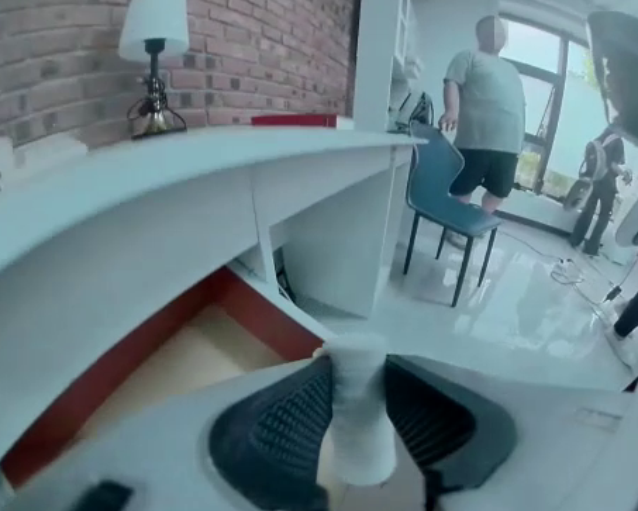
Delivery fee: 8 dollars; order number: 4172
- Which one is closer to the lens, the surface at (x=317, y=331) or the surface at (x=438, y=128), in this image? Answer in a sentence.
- Comparing how far the surface at (x=317, y=331) and the surface at (x=438, y=128) are from the camera, the nearer is the surface at (x=317, y=331).
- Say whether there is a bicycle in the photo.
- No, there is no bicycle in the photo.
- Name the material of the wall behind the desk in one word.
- Brick
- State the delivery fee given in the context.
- 8 dollars
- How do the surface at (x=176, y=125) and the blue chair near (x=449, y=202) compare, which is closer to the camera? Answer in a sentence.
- From the camera's viewpoint, the closer of the surface at (x=176, y=125) and the blue chair near (x=449, y=202) is the surface at (x=176, y=125).
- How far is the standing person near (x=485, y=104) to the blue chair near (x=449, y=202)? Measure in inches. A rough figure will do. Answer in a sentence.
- The blue chair near (x=449, y=202) lies at a distance from the standing person near (x=485, y=104) of about 25 inches.
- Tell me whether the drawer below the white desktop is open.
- Yes, the drawer is open.
